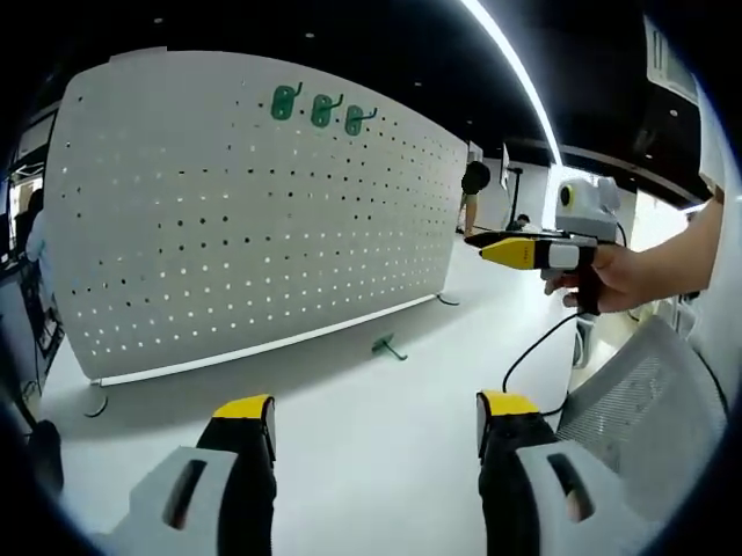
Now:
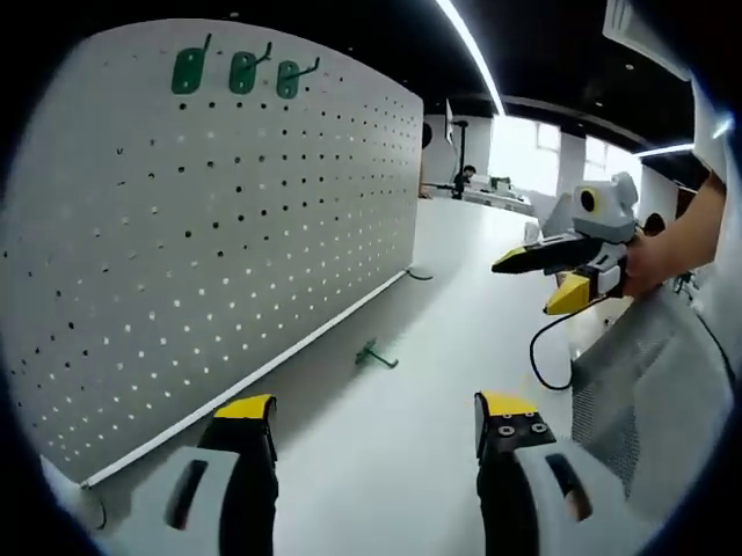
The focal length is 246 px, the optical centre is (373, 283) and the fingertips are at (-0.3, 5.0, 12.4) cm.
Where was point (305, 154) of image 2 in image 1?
[361, 179]
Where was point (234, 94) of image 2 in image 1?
[314, 126]
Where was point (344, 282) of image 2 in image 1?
[378, 287]
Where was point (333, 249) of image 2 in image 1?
[373, 257]
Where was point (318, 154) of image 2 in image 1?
[371, 181]
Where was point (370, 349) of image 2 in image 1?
[386, 342]
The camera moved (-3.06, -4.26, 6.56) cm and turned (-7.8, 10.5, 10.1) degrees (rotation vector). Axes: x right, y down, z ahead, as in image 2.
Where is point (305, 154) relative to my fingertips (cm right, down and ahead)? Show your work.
Match in image 1: (361, 179)
Lens distortion: too large to triangulate
Depth by eye ≈ 22.3 cm
Right of the camera ≈ -7.1 cm
Down from the camera ≈ -13.4 cm
Offset = (right, down, depth) - fingertips = (-7.1, -13.4, 22.3) - (-0.3, 5.0, 12.4) = (-6.8, -18.4, 9.9) cm
Is that point where the fingertips would close? no
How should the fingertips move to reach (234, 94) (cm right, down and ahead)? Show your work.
Match in image 1: (314, 126)
Lens distortion: too large to triangulate
Depth by eye ≈ 13.3 cm
Right of the camera ≈ -11.5 cm
Down from the camera ≈ -15.7 cm
Offset = (right, down, depth) - fingertips = (-11.5, -15.7, 13.3) - (-0.3, 5.0, 12.4) = (-11.2, -20.7, 0.9) cm
Is that point where the fingertips would close? no
